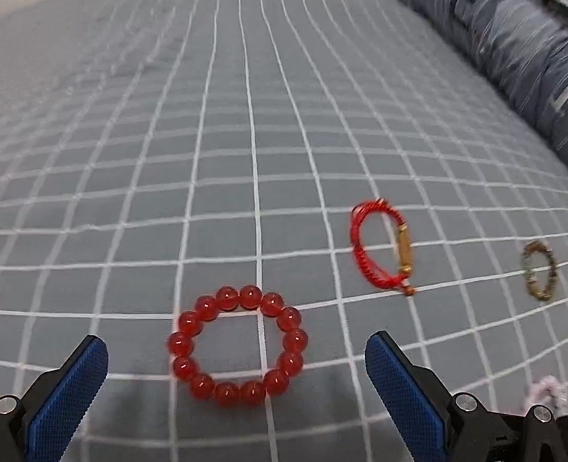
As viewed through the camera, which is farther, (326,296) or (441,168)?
(441,168)

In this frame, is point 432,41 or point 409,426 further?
point 432,41

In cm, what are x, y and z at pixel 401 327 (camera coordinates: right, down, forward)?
(7.5, 5.8, 18.3)

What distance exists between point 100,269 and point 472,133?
45.3 cm

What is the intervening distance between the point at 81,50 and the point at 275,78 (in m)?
0.39

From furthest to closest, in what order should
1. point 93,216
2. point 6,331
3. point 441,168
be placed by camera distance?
point 441,168, point 93,216, point 6,331

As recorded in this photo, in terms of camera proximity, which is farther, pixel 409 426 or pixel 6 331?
pixel 6 331

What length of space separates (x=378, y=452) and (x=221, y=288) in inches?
5.22

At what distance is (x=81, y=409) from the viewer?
0.237 feet

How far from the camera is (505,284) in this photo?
215mm

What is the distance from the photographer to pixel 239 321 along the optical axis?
0.574 ft

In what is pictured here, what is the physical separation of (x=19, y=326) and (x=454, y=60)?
0.85m

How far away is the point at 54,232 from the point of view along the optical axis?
0.20 metres

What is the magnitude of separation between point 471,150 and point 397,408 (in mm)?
353

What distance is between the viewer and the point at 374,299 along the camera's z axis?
19.4cm

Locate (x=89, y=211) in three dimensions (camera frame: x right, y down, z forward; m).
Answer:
(-0.150, -0.018, 0.213)

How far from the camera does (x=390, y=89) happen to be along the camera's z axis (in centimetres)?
40.9

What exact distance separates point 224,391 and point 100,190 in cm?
18.7

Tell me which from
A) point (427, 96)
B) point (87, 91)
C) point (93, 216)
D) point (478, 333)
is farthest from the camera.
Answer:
point (427, 96)

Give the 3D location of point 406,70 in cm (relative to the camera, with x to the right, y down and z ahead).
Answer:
(21.9, -27.4, 47.0)

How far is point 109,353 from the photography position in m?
0.15

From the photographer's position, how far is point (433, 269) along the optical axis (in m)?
0.21

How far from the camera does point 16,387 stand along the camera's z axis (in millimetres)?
121
